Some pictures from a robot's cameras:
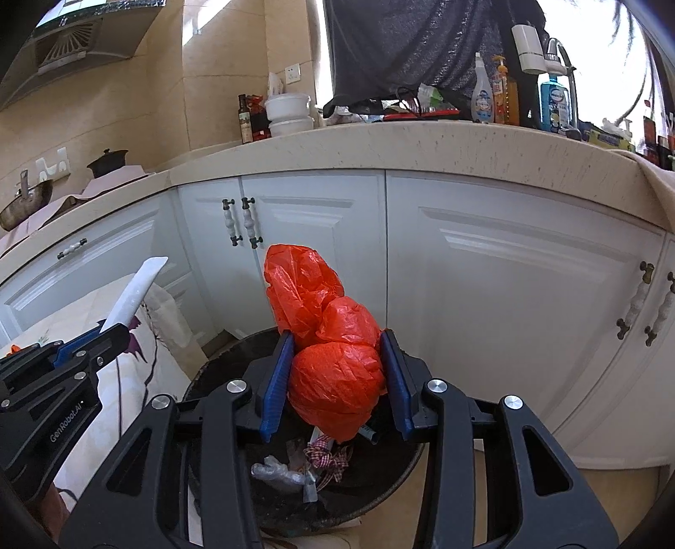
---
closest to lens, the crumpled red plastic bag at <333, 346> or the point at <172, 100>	crumpled red plastic bag at <333, 346>
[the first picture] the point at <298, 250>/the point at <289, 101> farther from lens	point at <289, 101>
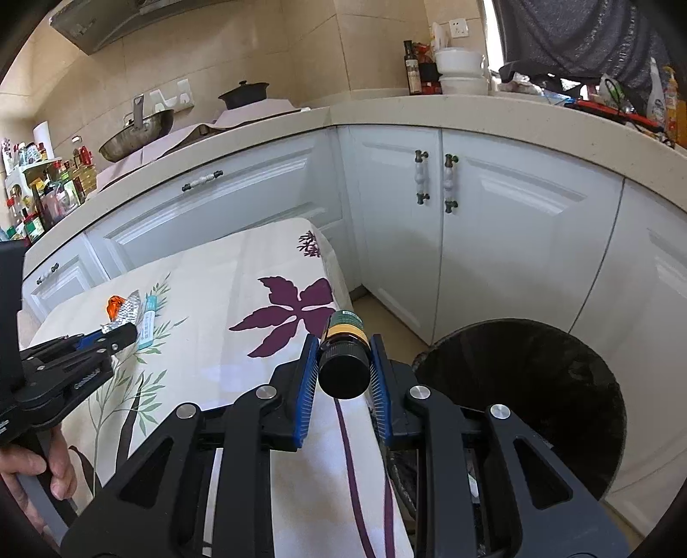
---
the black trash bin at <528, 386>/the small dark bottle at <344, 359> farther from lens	black trash bin
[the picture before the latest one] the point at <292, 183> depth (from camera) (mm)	438
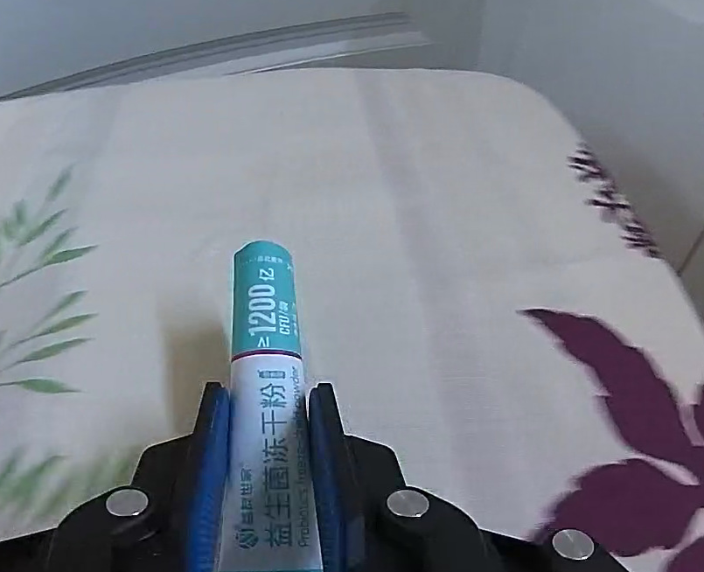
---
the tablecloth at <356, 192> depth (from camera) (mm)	206
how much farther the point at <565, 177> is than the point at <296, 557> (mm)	121
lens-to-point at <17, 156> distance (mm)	213
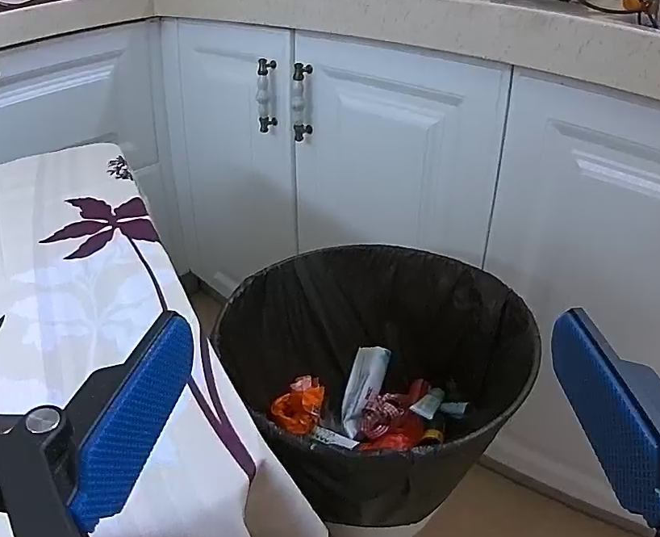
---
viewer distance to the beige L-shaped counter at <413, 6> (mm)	490
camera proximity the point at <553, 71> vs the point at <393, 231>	point at <553, 71>
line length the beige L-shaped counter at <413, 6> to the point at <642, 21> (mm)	405
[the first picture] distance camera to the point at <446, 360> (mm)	421
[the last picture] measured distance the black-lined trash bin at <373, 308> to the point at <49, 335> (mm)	334
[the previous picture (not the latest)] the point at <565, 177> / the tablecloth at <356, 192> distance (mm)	96
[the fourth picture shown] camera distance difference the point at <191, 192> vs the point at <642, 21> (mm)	482
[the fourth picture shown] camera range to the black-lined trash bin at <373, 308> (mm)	535
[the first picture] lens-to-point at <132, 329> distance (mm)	251
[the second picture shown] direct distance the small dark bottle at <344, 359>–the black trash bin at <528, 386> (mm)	334
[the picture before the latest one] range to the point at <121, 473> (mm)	127
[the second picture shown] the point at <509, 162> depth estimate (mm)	329
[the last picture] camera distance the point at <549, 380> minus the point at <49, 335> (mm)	331
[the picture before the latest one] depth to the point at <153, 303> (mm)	164
